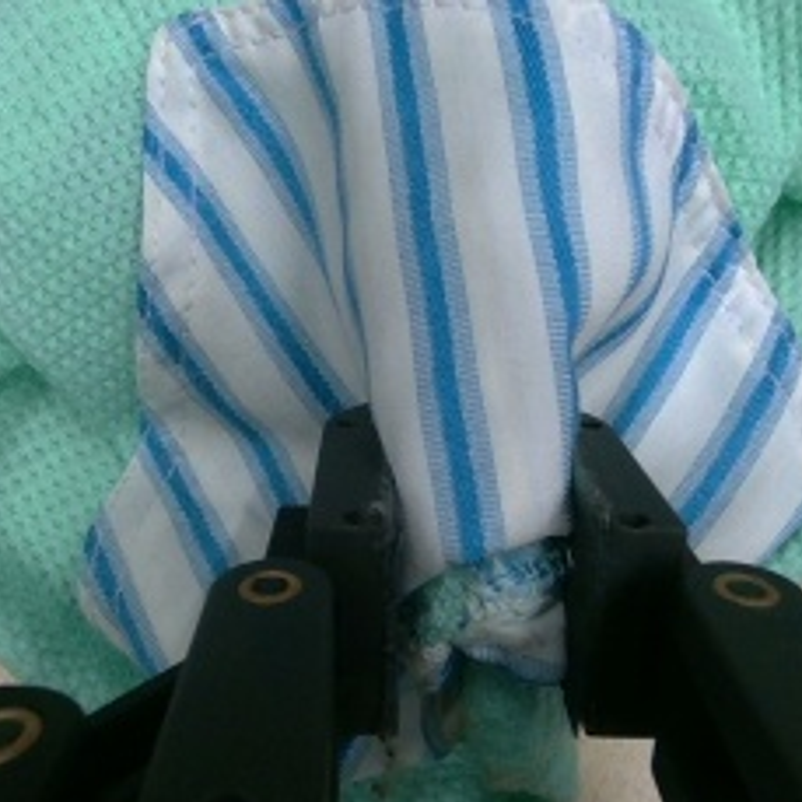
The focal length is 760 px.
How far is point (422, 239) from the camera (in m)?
0.085
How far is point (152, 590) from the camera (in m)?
0.093
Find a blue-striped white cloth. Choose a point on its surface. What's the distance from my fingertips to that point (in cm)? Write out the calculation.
Where the fingertips would meet: pixel (460, 471), depth ≈ 11.4 cm
Blue-striped white cloth: pixel (443, 243), depth ≈ 8.5 cm
Ahead = object depth − fingertip depth = 8.5 − 11.4 = -2.9 cm
Right of the fingertips ≈ -0.4 cm
Down from the fingertips ≈ -2.7 cm
Distance = √(ahead² + right² + down²) = √((-2.9)² + (-0.4)² + (-2.7)²) = 4.0 cm
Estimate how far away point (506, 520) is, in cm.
8.5
